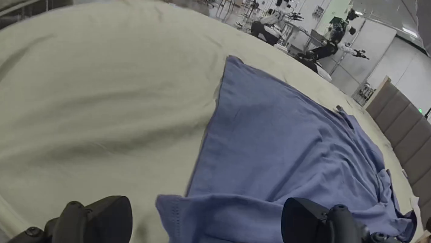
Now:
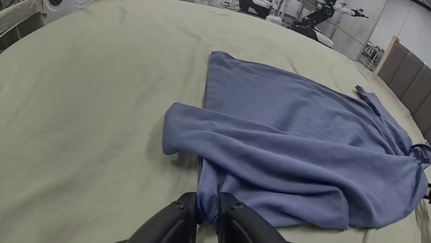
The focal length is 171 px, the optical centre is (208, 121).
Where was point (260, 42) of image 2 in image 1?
[264, 59]
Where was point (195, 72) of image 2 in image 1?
[218, 64]
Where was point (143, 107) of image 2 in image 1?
[186, 72]
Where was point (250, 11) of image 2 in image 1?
[260, 36]
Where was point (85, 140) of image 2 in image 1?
[149, 77]
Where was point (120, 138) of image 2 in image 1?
[173, 82]
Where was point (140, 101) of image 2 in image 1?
[184, 69]
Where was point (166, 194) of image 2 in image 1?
[202, 112]
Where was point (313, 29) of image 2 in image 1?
[315, 63]
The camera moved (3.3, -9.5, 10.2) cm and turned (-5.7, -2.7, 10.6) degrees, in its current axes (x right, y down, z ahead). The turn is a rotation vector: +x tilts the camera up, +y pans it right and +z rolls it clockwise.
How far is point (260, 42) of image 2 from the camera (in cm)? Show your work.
Match in image 1: (264, 59)
Lens distortion: too large to triangulate
Depth by eye: about 45.5 cm
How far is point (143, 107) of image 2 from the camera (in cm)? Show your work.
Match in image 1: (186, 72)
Lens distortion: small
Corrected for the turn = (186, 72) rotated by (5.7, 2.7, -10.6) degrees = (183, 58)
Shift in y = 58 - 107 = -49 px
Pixels from centre = 58 - 121 = -63 px
Depth = (focal length * move down - pixels from centre * move ahead) / shift = (171 * (-9.5) - (-63) * 10.2) / (-49) = (-1624.5 - (-642.6)) / (-49) = -981.9 / (-49) = 20.0 cm
